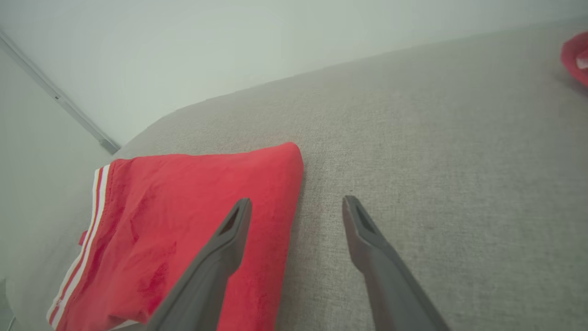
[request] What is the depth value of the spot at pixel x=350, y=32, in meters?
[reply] Depth: 0.494 meters.
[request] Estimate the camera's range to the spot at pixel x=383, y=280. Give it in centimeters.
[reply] Its depth is about 6.9 centimeters.
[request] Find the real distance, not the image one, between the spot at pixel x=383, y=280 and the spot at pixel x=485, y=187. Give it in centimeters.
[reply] Around 10.8 centimeters.
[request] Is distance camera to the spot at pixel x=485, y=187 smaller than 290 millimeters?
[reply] yes
